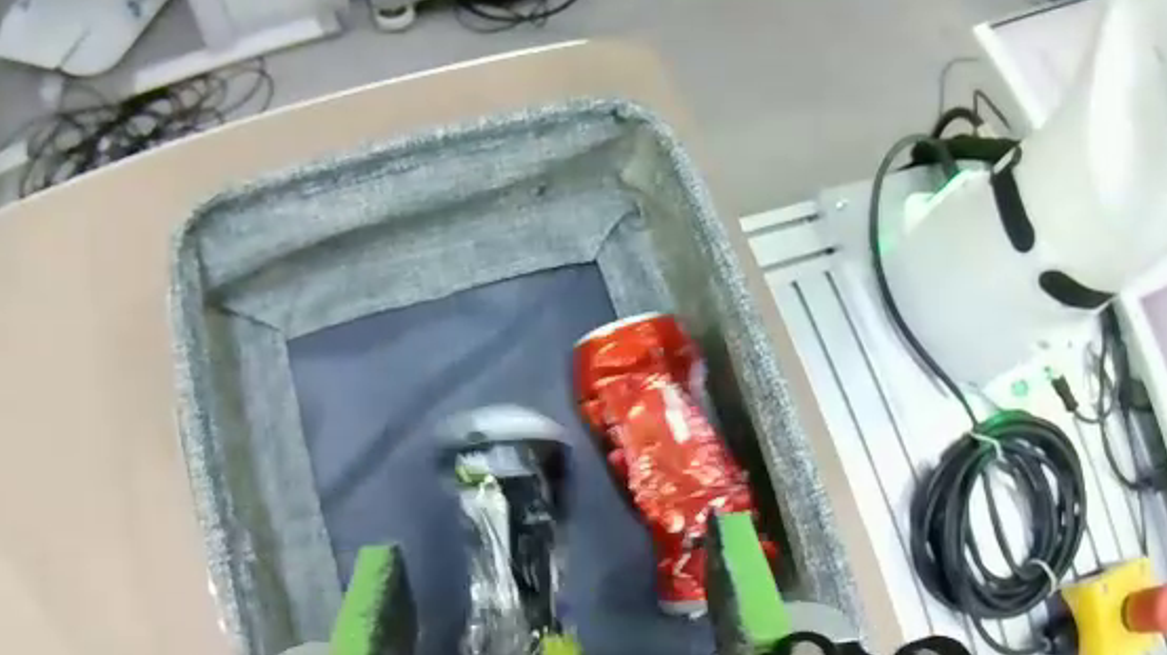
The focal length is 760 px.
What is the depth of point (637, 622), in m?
0.326
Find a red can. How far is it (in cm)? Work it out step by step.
Position in the image: (660, 462)
Endpoints: (618, 482), (724, 441)
Apparent size = √((724 - 618)² + (482 - 441)²) = 114 px
Real size ≈ 4.8 cm
Depth = focal length · real size / apparent size = 760 · 4.8 / 114 = 32.0 cm
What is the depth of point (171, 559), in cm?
33.2
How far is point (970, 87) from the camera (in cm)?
147.9
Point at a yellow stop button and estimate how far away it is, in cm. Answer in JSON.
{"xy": [1111, 616], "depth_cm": 41.3}
